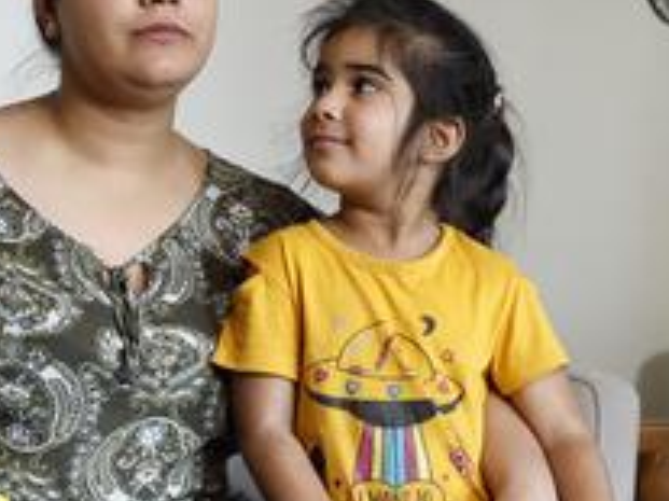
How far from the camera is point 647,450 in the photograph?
9.26 feet

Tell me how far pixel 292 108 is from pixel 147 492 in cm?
170

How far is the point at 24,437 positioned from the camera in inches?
60.4

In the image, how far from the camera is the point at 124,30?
1.61 m

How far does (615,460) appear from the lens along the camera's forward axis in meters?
2.32

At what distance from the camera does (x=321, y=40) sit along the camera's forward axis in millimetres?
1780

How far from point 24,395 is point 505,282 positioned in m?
0.49

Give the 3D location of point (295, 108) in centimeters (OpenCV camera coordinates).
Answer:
(-7, -26, 321)

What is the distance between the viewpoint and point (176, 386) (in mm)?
1613

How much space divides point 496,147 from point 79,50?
45 cm

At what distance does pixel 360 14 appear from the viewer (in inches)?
68.1

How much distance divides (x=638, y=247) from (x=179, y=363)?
3.09m

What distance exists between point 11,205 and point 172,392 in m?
0.23

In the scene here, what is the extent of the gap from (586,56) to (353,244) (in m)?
2.64

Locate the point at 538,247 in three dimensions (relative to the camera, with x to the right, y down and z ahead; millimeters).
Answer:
(460, -6, 3985)

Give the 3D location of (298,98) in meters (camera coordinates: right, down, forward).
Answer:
(-0.07, -0.28, 3.22)

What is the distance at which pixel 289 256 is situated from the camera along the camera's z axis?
5.42ft

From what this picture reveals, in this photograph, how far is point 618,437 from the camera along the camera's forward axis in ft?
7.58
